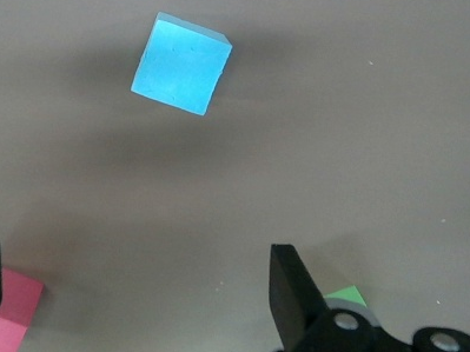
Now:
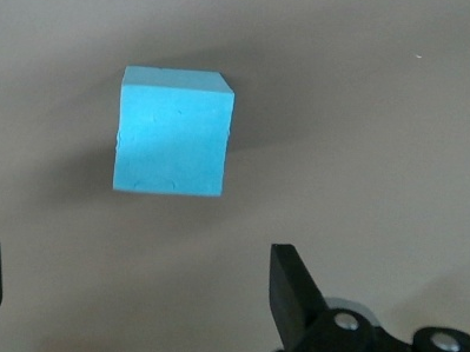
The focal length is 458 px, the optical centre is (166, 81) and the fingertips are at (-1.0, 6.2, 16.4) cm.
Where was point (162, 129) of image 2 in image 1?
[176, 57]
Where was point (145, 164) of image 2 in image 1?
[158, 79]
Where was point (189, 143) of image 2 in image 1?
[192, 72]
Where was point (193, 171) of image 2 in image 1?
[189, 93]
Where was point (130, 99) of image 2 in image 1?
[159, 30]
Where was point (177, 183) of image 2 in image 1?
[176, 98]
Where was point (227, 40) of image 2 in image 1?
[236, 12]
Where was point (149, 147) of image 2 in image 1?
[163, 68]
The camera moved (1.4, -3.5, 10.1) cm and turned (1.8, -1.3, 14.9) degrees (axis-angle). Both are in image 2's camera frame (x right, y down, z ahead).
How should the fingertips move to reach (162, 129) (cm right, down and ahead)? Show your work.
Same point in image 1: (176, 57)
Lens distortion: small
Without the rotation = (176, 57) rotated by (-1.8, 1.3, -14.9) degrees = (182, 68)
Disparity in y = 68 − 129 = -61 px
Pixels from centre = 68 − 81 = -13 px
Depth = (focal length × move down − pixels from centre × move ahead) / disparity = (458 × (-3.5) − (-13) × 10.1) / (-61) = (-1603 − (-131.3)) / (-61) = -1471.7 / (-61) = 24.1 cm
Right of the camera = (x − centre x) × depth / focal length = (162 − 166) × 24.1 / 458 = -0.2 cm
Down from the camera = (y − centre y) × depth / focal length = (129 − 81) × 24.1 / 458 = 2.5 cm
From the fingertips = (right, down, depth) − fingertips = (-0.2, 2.5, 24.1) − (-1.0, 6.2, 16.4) = (0.8, -3.7, 7.7) cm
If I closed now, would that point be between the fingertips? no
